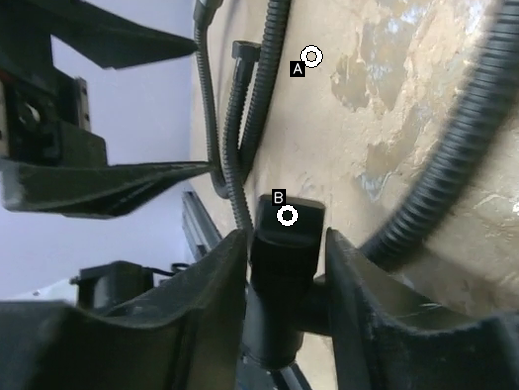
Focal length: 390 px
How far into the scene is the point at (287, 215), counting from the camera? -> Roughly 5.4 inches.
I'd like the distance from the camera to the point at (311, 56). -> Roughly 8.9 inches.
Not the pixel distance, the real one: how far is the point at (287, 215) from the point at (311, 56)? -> Roughly 4.9 inches.
